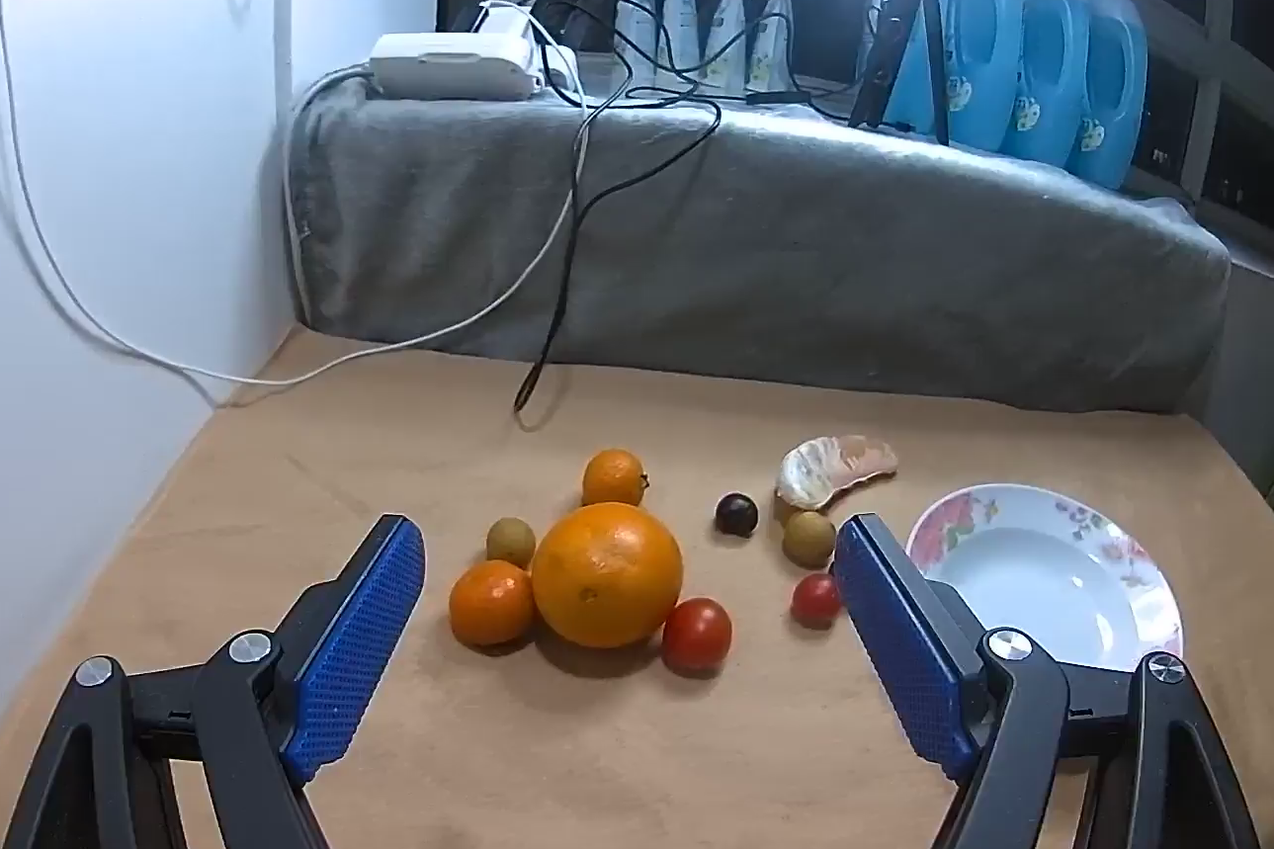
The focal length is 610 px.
Moving a pointer rightward across the image, is the peeled citrus segment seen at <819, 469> reached after the large orange seen at <605, 572>?
yes
If the wrist camera rolled 180 degrees about its lens axis, on which side of the large orange seen at <605, 572> would the peeled citrus segment appear, left or right?
left
If the red tomato seen at <699, 631> were used as a stand-in for the size of the large orange seen at <605, 572>, would that overestimate or underestimate the size of the large orange seen at <605, 572>?
underestimate
Dragging both straight at the camera, does the large orange seen at <605, 572> reach it after the peeled citrus segment?
no
With only the camera's flash lighting them and equally reflective surfaces, which should I tell someone will look brighter, the peeled citrus segment or the large orange seen at <605, 572>?
the large orange
If pixel rows were numbered from the bottom of the photo upward, which of the peeled citrus segment or the red tomato seen at <699, 631> would sit on a higher-numbered row?
the peeled citrus segment
